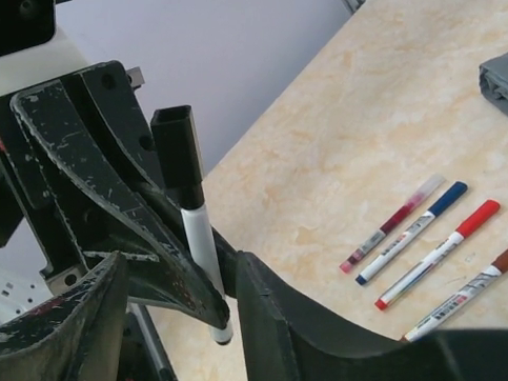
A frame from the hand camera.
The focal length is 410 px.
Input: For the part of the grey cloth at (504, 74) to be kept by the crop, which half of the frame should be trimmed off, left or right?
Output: left
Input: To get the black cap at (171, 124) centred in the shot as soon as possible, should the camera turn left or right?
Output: left
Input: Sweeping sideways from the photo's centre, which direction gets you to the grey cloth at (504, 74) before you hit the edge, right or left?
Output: right
